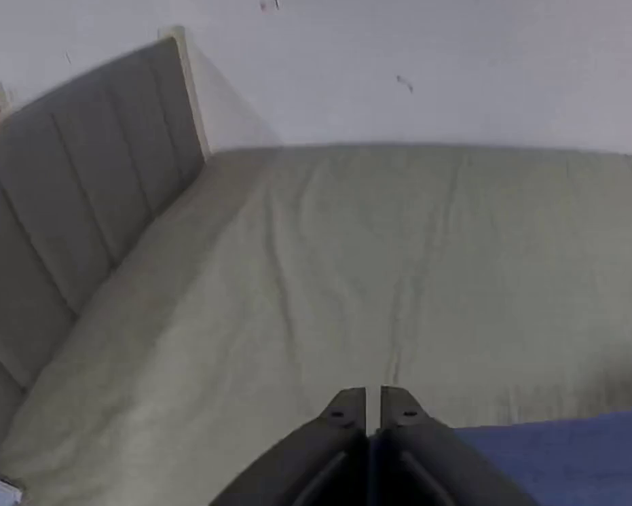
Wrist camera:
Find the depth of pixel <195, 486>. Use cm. About 37.9 cm.
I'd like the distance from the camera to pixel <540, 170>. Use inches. Close to 31.7 in.
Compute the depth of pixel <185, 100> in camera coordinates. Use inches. The camera is 37.4 in from pixel <185, 100>.
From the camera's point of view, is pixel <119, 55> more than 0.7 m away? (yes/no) Yes
